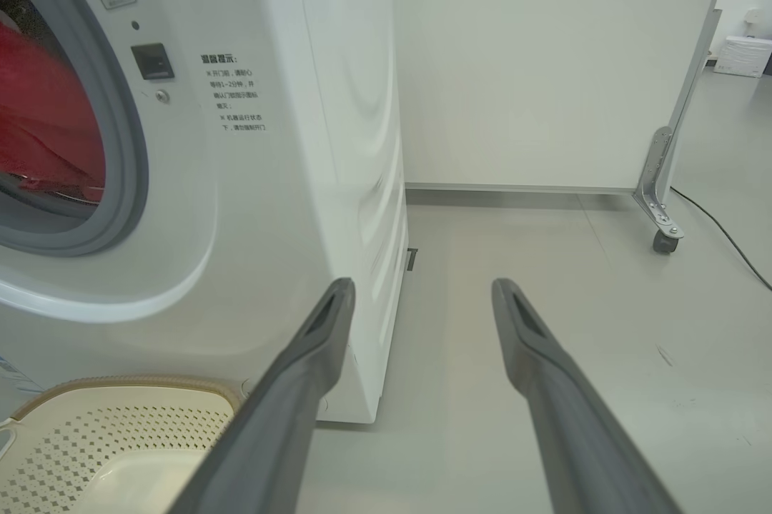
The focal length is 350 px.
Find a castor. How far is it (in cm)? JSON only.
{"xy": [662, 240], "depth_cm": 73.6}
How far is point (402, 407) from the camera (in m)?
0.496
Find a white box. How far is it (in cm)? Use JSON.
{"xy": [739, 56], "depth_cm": 199.4}
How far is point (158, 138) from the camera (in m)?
0.245
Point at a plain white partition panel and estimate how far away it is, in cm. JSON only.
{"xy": [539, 93], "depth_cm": 71.7}
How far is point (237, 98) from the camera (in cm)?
20.6
